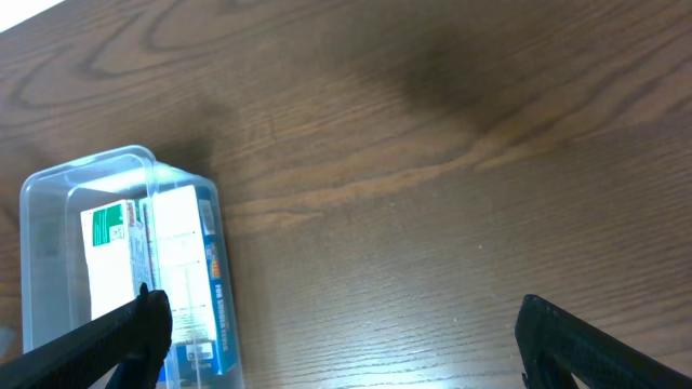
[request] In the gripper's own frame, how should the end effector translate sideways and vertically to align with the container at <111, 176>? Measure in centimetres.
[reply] 20.0 cm left, 4.0 cm down
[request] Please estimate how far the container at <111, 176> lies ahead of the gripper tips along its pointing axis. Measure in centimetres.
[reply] Approx. 20.4 cm
